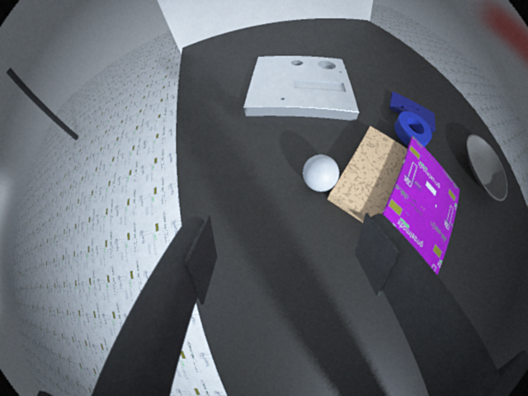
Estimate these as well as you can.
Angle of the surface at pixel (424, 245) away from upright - 77 degrees
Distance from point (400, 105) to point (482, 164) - 20.3 centimeters
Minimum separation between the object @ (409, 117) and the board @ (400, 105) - 0.5 centimeters
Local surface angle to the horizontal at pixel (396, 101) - 0 degrees
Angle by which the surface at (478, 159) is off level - 2 degrees
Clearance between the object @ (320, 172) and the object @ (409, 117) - 13.5 centimeters
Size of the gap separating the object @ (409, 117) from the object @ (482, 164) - 8.1 centimeters
